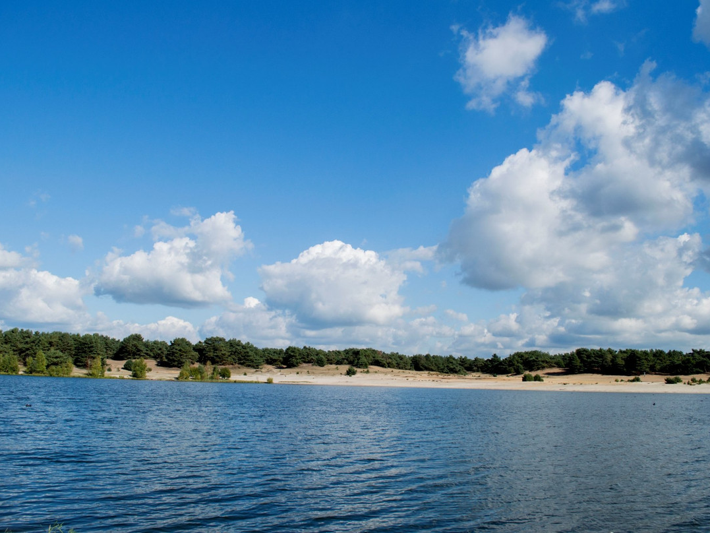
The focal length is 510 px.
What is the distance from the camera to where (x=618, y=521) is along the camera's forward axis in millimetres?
24680

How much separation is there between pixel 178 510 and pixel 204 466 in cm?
1051

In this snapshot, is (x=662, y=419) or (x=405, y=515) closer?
(x=405, y=515)

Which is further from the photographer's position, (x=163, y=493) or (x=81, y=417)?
(x=81, y=417)

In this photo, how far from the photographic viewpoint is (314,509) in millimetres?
25796

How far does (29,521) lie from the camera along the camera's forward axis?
22.7 m

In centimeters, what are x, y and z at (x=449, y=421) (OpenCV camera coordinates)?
(1243, 2041, 6636)

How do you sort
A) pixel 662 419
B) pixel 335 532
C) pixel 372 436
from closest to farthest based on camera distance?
1. pixel 335 532
2. pixel 372 436
3. pixel 662 419

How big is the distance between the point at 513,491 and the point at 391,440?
20719 mm

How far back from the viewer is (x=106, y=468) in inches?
1335

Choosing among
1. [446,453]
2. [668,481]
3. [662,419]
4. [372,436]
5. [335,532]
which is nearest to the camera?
[335,532]

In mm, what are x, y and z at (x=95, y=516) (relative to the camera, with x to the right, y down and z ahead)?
(-12210, 11760, 23806)

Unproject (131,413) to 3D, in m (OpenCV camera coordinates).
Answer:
(-29.35, 19.43, 66.52)

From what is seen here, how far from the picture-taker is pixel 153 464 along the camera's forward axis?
116 ft

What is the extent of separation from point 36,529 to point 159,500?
601 cm

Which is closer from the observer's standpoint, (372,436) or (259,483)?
(259,483)

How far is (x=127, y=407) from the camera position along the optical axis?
244ft

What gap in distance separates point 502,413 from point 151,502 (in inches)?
2539

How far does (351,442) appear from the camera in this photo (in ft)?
157

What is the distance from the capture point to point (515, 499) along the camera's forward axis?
92.8ft

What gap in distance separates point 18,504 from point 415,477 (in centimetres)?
2229

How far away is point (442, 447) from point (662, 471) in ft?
55.7

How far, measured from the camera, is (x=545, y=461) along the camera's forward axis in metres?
39.4
